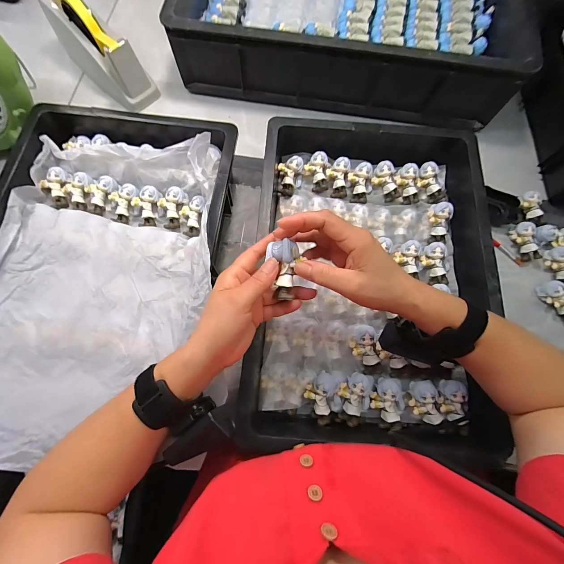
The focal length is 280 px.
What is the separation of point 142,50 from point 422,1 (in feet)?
1.80

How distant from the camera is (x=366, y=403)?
13.95 inches

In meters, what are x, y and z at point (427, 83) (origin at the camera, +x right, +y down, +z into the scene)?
(0.231, -0.317, 0.444)

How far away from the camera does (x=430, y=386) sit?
33.9cm

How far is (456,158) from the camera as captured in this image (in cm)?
41.6

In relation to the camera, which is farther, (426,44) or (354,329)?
(426,44)

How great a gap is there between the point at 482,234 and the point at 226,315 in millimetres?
346

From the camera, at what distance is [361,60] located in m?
0.43

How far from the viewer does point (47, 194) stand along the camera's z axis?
0.40m

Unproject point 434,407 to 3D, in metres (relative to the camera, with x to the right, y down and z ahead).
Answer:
(0.187, 0.154, 0.341)

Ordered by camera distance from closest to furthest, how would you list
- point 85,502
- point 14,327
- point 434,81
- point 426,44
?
1. point 85,502
2. point 14,327
3. point 434,81
4. point 426,44

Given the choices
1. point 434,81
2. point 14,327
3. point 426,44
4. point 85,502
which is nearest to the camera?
point 85,502

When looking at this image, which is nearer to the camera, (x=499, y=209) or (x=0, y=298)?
(x=0, y=298)

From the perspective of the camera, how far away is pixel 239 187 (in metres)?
0.47

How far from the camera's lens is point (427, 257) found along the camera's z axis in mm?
406

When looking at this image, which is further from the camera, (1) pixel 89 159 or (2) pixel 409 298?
(1) pixel 89 159

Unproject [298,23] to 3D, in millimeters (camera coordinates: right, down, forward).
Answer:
(31, -483, 516)

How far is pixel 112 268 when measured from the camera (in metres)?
0.36

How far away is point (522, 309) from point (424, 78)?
0.39 meters

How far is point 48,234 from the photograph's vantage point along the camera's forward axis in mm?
364

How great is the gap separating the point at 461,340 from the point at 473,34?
564 mm

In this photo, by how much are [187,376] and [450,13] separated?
29.22 inches

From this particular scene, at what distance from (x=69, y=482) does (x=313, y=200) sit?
0.43 m
